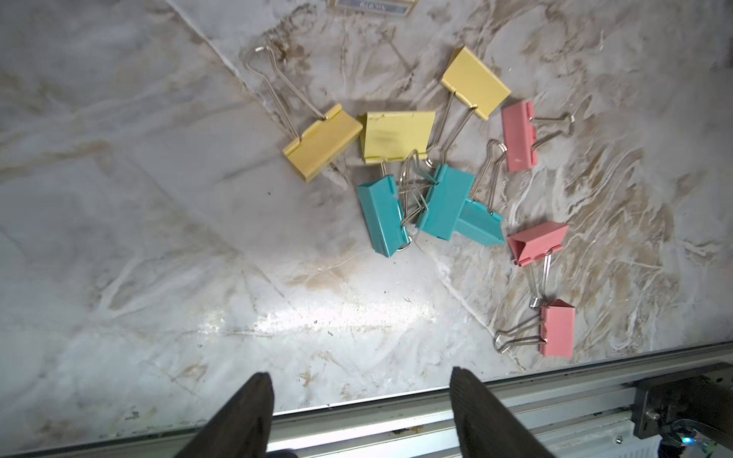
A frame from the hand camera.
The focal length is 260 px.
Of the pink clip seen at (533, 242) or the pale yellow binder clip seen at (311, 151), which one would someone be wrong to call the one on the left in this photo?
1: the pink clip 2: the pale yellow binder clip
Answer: 1
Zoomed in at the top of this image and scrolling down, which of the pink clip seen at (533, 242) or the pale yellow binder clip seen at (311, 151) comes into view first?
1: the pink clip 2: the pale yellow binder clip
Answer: 2
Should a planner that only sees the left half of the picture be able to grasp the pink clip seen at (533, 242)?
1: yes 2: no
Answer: 2
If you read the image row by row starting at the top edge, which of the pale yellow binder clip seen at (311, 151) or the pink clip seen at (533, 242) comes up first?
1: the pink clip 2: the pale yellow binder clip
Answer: 2
